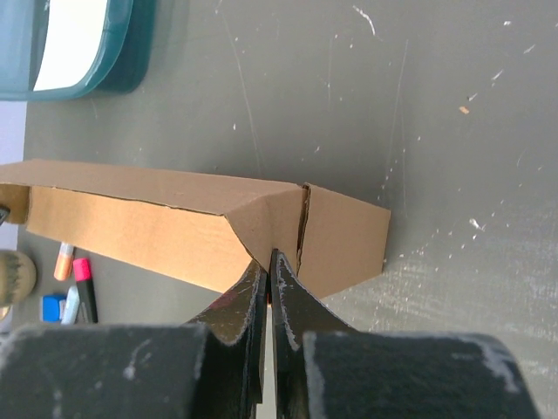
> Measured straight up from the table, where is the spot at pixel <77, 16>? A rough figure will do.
4 cm
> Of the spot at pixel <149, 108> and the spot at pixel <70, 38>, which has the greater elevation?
The spot at pixel <70, 38>
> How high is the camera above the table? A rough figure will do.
32 cm
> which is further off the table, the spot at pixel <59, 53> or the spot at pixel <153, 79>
The spot at pixel <59, 53>
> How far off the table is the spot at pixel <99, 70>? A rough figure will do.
8 cm
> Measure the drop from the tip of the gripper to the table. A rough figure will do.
20 cm
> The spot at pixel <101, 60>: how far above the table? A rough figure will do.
8 cm
